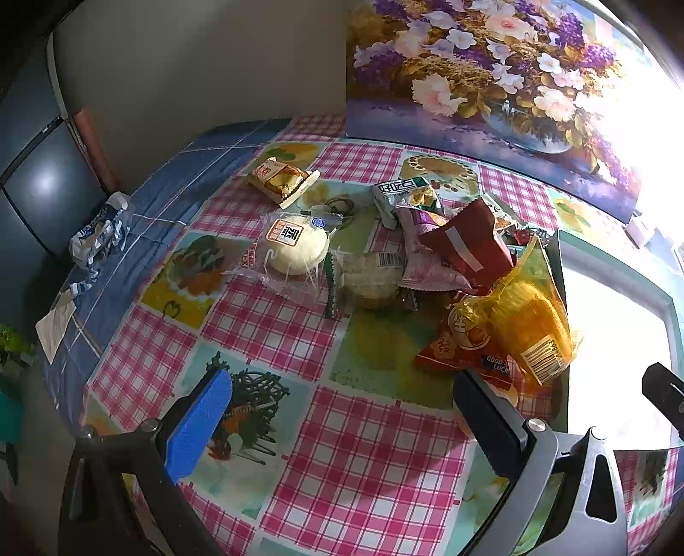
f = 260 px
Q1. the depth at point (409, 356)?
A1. Around 0.20 metres

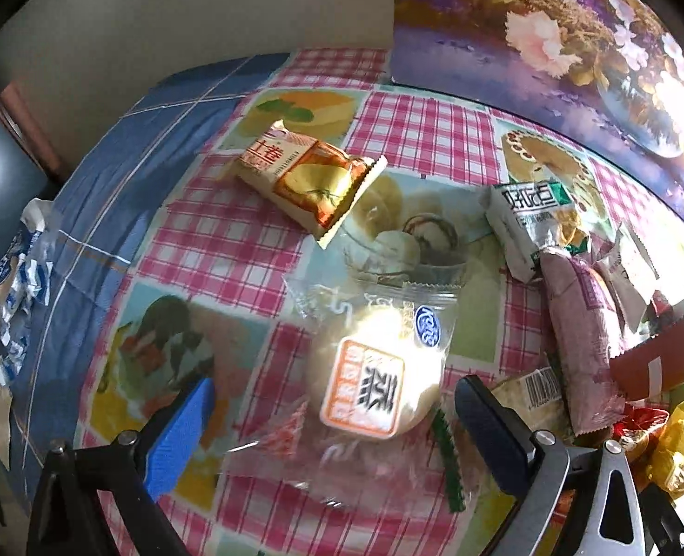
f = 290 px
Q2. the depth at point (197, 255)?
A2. Around 0.17 metres

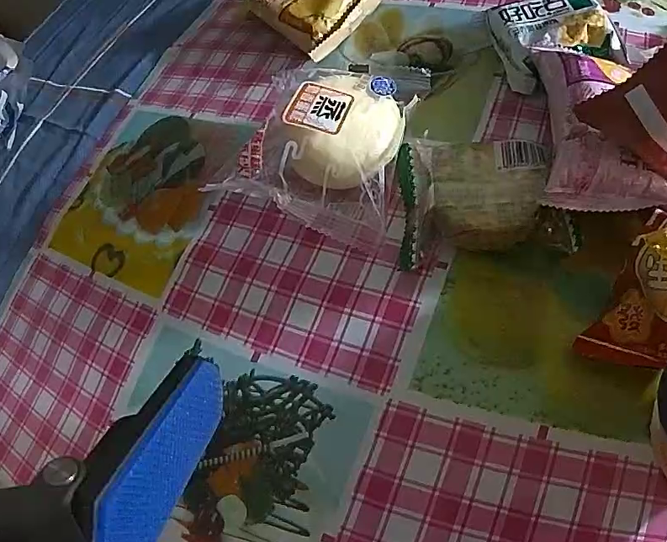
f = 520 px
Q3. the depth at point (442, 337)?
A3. Around 0.21 metres

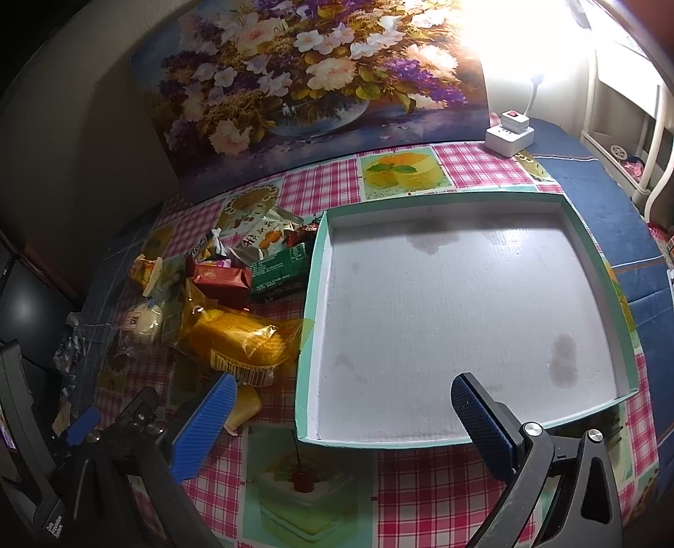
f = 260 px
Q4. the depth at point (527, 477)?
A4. Around 0.04 metres

